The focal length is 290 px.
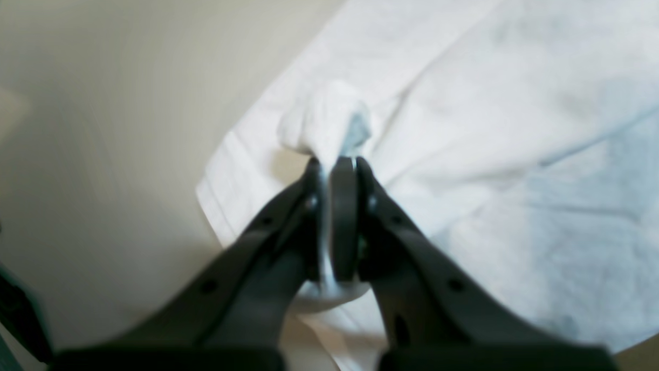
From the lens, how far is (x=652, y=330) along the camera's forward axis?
12.9 cm

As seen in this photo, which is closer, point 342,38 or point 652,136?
point 652,136

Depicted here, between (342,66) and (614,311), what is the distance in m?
0.182

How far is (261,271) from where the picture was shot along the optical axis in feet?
0.236

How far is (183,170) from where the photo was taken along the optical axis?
23.4cm

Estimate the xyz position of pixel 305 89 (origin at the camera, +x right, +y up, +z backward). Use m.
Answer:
(-0.014, 0.056, -0.172)

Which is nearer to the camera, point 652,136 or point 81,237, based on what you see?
point 652,136

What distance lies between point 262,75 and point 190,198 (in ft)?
0.394

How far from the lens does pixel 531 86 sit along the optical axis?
0.413 feet

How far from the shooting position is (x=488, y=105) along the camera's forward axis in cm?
13.5

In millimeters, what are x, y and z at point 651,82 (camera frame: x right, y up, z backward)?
(122, 39, -107)

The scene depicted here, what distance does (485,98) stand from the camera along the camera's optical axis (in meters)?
0.135

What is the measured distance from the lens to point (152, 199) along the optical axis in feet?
0.828

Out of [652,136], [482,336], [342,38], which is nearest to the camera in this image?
[482,336]

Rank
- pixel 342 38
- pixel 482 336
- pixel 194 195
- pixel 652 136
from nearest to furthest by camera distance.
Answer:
pixel 482 336
pixel 652 136
pixel 342 38
pixel 194 195

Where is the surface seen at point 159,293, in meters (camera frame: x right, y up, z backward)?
(-0.159, -0.101, -0.275)

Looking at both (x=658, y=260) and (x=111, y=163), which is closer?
(x=658, y=260)

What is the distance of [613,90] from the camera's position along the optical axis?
113 millimetres

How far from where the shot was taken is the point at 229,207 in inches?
8.96

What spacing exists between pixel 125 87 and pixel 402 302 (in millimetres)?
262

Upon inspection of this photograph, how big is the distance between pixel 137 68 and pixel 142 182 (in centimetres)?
9.1

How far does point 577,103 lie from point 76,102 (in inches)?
14.03
